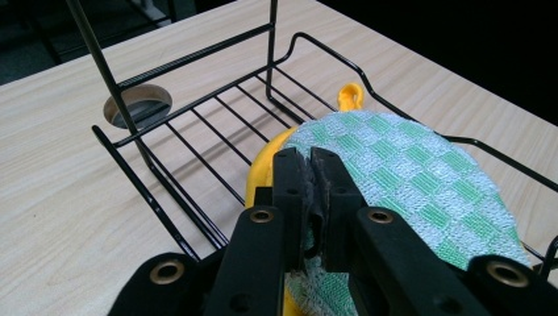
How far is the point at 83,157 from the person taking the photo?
18.7cm

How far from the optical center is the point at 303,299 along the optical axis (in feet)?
0.287

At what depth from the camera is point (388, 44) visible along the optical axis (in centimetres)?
29.7

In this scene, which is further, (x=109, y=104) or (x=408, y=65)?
(x=408, y=65)

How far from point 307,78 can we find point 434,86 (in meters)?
0.120

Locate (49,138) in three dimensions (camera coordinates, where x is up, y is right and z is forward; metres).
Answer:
(0.013, -0.157, 0.194)

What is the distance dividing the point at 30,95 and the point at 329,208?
0.829ft

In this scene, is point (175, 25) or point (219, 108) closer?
point (219, 108)

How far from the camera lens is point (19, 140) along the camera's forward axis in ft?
0.627

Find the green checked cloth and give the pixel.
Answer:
[407, 178]

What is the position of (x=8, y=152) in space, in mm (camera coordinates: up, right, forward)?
(4, -176, 185)

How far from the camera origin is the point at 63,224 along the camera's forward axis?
160mm

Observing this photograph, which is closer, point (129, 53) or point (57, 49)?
point (129, 53)

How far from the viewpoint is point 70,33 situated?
1.283 metres

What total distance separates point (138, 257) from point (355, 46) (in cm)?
26.4

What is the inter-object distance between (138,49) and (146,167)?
0.448 ft

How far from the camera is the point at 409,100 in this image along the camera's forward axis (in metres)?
0.247

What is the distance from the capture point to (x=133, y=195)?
0.570 ft
